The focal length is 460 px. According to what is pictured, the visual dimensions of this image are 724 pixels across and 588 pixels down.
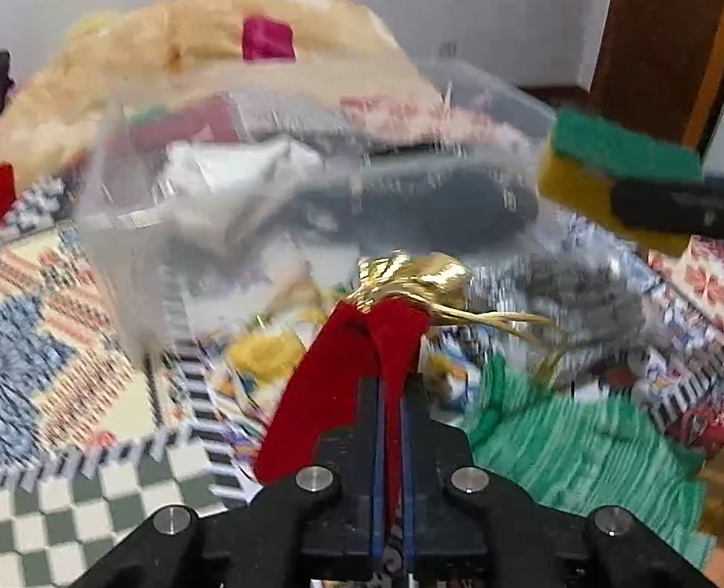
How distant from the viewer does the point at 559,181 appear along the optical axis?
0.490 feet

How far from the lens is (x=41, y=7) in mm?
940

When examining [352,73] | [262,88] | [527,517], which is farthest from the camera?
[352,73]

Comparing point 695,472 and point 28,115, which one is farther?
point 28,115

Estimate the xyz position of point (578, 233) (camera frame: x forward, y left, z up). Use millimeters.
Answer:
(283, -145, 40)

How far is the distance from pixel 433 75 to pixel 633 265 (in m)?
0.200

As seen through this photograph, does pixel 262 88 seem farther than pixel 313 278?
Yes

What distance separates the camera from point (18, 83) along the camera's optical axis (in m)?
1.057

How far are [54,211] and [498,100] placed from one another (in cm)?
32.1

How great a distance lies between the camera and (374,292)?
139 mm

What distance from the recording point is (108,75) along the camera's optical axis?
0.550 metres

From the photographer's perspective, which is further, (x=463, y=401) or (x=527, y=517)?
(x=463, y=401)

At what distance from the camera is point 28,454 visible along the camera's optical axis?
147mm

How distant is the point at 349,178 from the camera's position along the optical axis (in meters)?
0.169

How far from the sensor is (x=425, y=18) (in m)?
1.522

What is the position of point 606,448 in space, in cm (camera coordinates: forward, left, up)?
(14.0, -8.5, -5.6)

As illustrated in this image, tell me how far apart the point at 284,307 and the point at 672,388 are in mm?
192

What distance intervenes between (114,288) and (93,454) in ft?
0.220

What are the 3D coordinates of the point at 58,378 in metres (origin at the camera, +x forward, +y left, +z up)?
(0.176, 0.140, -0.040)

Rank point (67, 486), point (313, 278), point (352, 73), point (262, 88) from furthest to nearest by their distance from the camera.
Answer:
1. point (352, 73)
2. point (262, 88)
3. point (313, 278)
4. point (67, 486)

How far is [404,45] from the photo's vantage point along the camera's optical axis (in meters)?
1.575

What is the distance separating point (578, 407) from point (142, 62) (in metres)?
0.684

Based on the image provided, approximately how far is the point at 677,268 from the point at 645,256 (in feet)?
0.087
